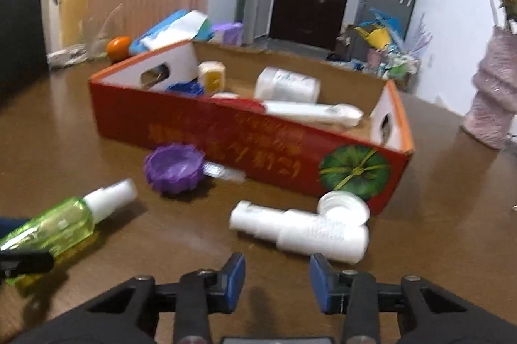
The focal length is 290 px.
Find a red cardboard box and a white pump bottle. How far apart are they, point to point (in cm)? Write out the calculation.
Red cardboard box: at (238, 144), depth ≈ 24.4 cm
White pump bottle: at (308, 233), depth ≈ 19.3 cm
Gap across the image ≈ 8.8 cm
Depth gap = 24.4 − 19.3 = 5.1 cm
Straight-line distance = √(gap across the image² + depth gap²) = √(8.8² + 5.1²) = 10.2 cm
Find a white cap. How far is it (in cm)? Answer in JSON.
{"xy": [343, 206], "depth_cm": 23.3}
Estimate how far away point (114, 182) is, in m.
0.235
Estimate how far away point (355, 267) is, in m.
0.207
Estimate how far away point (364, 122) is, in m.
0.405
